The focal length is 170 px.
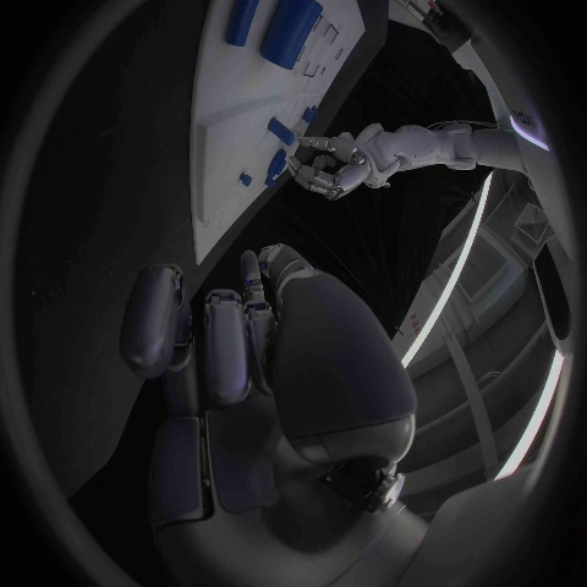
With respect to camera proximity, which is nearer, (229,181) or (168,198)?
(168,198)

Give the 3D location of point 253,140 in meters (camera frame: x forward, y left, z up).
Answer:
(0.162, 0.043, 0.147)

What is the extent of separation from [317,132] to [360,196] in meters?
0.390

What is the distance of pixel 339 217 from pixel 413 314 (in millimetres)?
2631

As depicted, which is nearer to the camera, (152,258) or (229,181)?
(152,258)

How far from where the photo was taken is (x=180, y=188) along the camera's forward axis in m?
0.123

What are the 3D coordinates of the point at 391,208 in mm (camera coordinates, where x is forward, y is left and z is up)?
(833, -614, 410)

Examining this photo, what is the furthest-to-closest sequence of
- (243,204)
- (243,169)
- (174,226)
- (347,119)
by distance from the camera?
1. (347,119)
2. (243,204)
3. (243,169)
4. (174,226)

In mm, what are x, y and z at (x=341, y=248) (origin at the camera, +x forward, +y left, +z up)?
(872, -286, 197)

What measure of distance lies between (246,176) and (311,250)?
678 mm

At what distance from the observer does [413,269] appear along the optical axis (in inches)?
41.12

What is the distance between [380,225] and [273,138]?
0.865 meters

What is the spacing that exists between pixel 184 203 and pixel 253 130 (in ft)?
0.326

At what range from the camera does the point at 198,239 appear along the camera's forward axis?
205 millimetres

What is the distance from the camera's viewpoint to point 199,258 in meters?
0.248

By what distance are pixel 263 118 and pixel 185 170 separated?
0.101 meters

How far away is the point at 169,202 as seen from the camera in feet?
0.390

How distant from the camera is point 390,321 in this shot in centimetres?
116.0

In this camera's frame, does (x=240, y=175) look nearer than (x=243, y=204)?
Yes

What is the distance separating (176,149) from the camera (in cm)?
9.0

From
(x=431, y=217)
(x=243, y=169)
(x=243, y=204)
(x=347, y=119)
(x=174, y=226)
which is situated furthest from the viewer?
(x=431, y=217)

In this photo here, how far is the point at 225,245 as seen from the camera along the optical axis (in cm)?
37.5

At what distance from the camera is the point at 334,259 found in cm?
88.5
